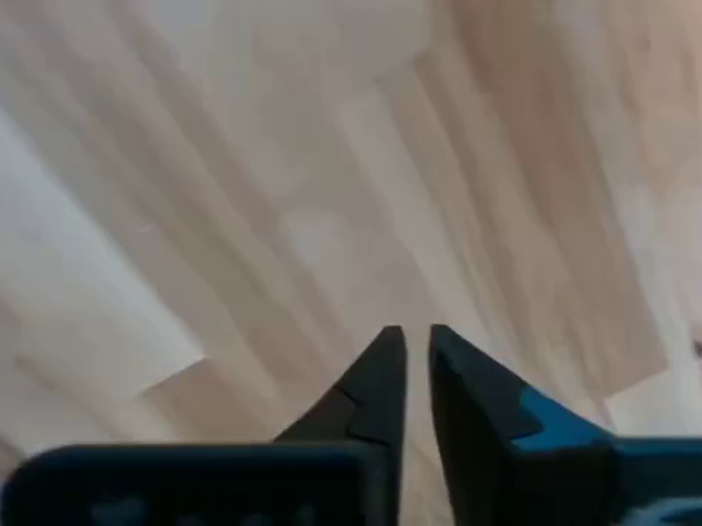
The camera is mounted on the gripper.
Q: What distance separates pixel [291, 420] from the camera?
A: 0.204 metres
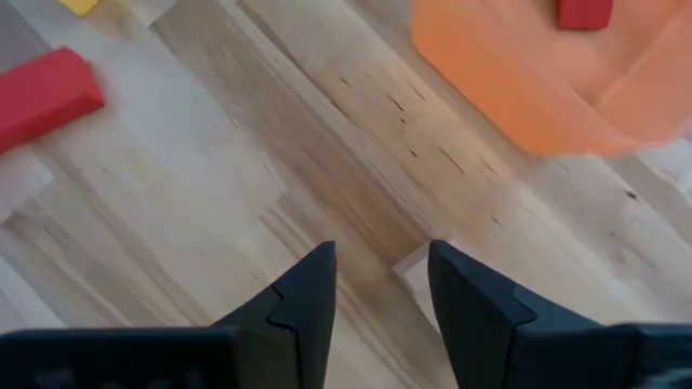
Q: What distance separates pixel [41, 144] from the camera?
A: 0.182 metres
